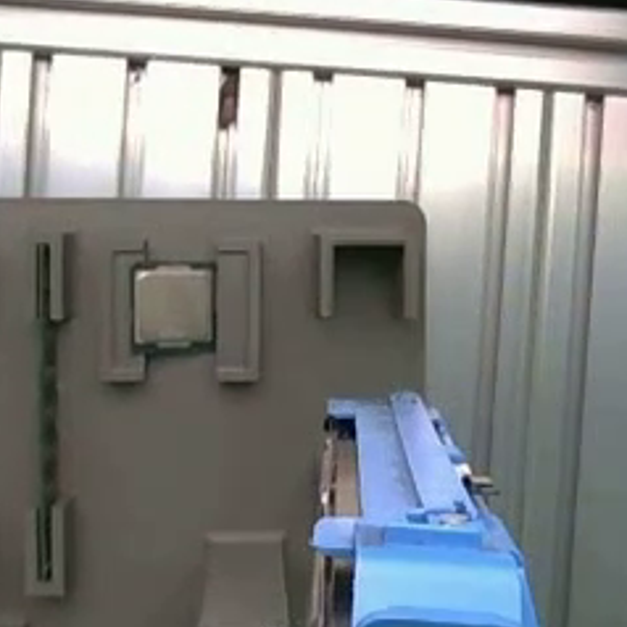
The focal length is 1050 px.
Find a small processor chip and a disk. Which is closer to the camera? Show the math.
Small processor chip: at (167, 312), depth ~ 42.8 cm
Disk: at (414, 601), depth ~ 11.1 cm
Compare the depths: 11.1 < 42.8
Closer to the camera: disk
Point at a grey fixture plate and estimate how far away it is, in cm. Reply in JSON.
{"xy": [172, 467], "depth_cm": 43.7}
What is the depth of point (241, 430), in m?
0.438
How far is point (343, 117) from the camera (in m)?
0.449
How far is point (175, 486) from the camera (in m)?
0.437
